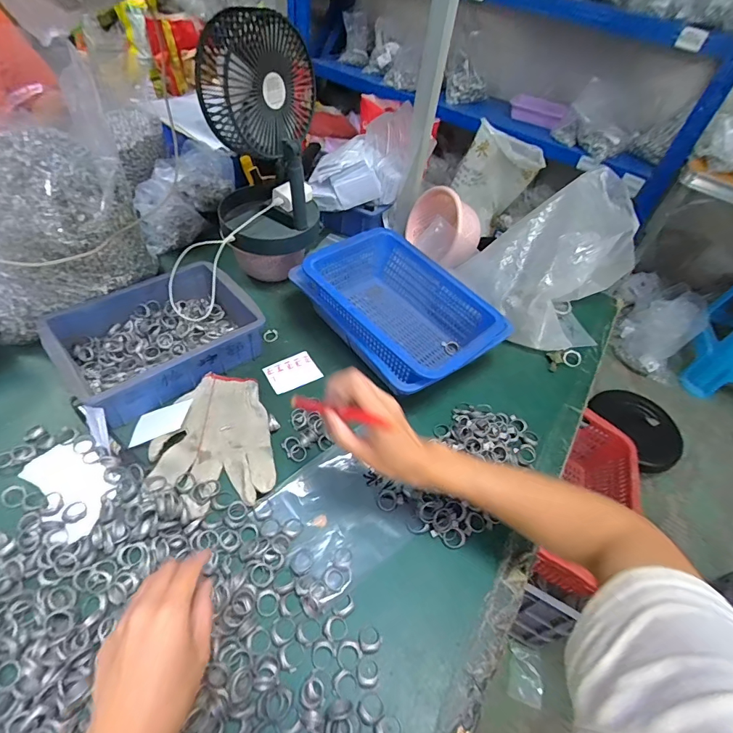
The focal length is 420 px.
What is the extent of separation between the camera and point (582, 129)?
2.089 meters

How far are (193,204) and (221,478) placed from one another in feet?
1.915

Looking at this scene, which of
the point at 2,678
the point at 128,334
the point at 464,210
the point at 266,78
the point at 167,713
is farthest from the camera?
the point at 464,210

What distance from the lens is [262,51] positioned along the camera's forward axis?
0.519 meters

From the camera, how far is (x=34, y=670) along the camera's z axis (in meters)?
0.357

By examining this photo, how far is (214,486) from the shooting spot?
48.1cm

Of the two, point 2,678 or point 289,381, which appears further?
point 289,381

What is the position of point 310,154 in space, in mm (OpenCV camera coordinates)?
(-125, -471, 924)

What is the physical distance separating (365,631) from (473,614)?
0.113 metres

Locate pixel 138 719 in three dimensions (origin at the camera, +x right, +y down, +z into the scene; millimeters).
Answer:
(-139, 216, 254)

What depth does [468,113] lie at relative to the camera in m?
2.111

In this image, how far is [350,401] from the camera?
377mm

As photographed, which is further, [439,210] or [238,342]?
[439,210]

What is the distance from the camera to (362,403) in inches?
14.59

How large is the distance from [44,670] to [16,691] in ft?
0.071

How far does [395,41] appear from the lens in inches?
92.58

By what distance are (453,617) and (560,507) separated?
0.526 ft

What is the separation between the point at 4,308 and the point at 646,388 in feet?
7.195

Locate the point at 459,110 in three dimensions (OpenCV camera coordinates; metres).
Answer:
(0.482, -1.323, 2.153)

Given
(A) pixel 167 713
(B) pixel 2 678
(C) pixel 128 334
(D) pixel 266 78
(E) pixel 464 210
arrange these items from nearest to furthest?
(A) pixel 167 713
(B) pixel 2 678
(D) pixel 266 78
(C) pixel 128 334
(E) pixel 464 210

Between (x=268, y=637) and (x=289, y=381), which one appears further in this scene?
(x=289, y=381)

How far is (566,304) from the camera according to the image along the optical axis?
30.98 inches

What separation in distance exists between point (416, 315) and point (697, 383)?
1.760 meters
